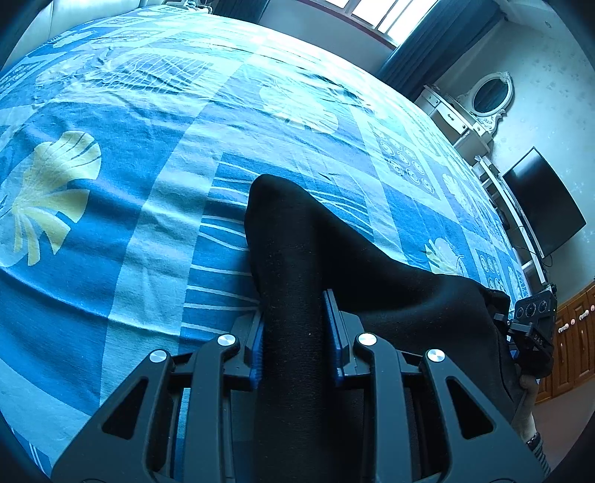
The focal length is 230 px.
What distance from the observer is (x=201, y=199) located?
139mm

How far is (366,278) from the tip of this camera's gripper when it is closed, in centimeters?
4.7

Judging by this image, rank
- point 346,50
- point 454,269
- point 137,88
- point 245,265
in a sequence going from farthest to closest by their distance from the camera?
point 346,50 → point 454,269 → point 137,88 → point 245,265

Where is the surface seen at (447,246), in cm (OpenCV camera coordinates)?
(20.8, 0.8, 27.0)

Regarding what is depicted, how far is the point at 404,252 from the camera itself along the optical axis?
0.206 meters

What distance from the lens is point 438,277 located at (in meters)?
0.176

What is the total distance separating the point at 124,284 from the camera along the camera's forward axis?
0.300 ft

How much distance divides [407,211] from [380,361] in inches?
9.07

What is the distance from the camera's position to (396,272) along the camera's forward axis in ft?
0.492

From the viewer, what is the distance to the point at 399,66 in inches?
74.54

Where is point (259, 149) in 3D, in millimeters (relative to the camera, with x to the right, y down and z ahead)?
(-34, -81, 191)

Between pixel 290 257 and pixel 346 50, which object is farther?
pixel 346 50

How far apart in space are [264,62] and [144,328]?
474 mm

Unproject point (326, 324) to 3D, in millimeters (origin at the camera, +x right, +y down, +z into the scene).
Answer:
(13, 37, 95)

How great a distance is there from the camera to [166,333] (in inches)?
3.55

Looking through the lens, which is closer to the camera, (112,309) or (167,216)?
(112,309)

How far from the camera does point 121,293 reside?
88 millimetres

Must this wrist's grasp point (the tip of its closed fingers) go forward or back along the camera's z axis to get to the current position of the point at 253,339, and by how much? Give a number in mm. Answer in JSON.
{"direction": "back", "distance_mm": 51}

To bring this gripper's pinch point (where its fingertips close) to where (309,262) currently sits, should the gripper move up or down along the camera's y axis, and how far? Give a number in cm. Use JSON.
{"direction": "up", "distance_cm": 2.4}

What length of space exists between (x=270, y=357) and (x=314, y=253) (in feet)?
0.188

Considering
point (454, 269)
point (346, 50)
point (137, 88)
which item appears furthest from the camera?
point (346, 50)

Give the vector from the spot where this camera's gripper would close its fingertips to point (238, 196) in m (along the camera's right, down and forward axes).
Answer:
(-0.040, -0.065, 0.023)

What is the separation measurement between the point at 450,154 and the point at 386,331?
0.940m

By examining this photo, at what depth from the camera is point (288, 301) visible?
3.86 inches

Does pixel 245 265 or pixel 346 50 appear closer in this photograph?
pixel 245 265

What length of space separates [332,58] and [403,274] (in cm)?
105.5

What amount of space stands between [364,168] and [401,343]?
203 mm
